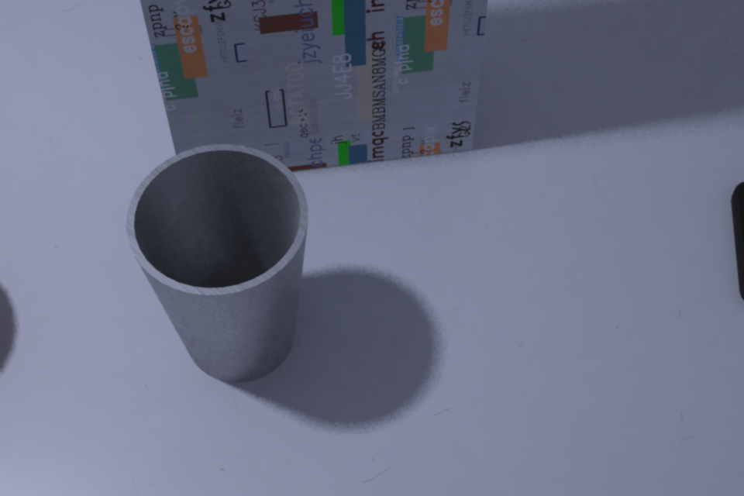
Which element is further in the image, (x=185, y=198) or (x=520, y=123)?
(x=520, y=123)

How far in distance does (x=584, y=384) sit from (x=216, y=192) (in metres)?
0.179

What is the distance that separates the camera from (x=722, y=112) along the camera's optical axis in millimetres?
611

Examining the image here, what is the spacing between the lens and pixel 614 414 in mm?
523

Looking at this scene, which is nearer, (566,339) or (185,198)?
(185,198)

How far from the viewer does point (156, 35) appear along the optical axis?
50.0cm

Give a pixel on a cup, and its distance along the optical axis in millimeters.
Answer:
[223, 243], 527 millimeters

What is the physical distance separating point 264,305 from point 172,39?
121 millimetres

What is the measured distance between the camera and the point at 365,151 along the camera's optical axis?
23.09 inches

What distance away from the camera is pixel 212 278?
0.541 m

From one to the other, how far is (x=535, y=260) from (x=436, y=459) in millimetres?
109

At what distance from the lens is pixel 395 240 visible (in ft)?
1.872

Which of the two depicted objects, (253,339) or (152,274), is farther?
(253,339)

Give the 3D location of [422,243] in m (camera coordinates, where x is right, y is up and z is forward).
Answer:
(0.024, 0.002, 0.570)

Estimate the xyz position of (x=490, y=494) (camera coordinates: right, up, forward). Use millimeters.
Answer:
(49, -102, 503)

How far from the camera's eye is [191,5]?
0.489 m

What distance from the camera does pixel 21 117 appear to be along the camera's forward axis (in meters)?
0.611

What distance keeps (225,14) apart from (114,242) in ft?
0.439
